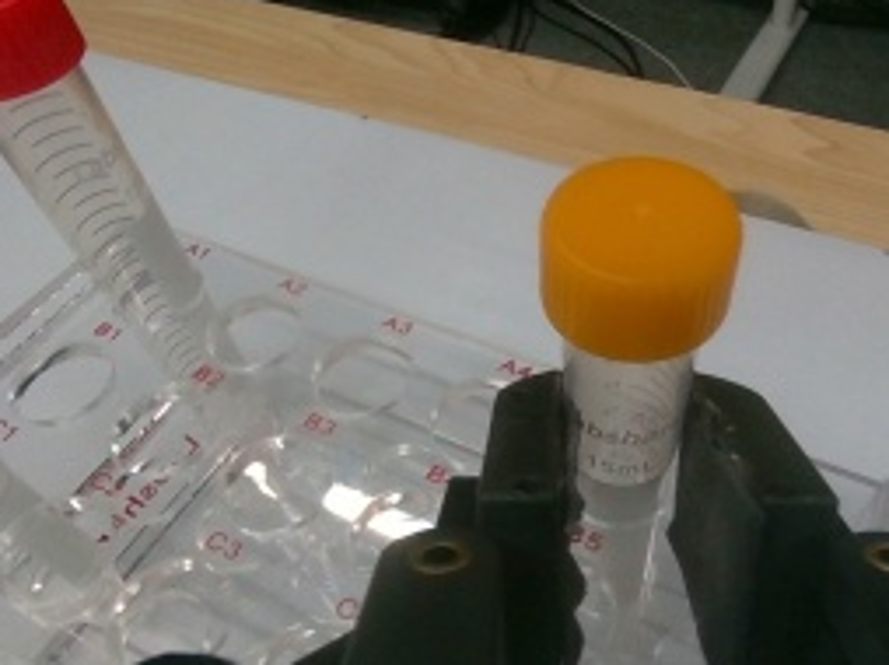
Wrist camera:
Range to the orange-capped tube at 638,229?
About 65 mm.
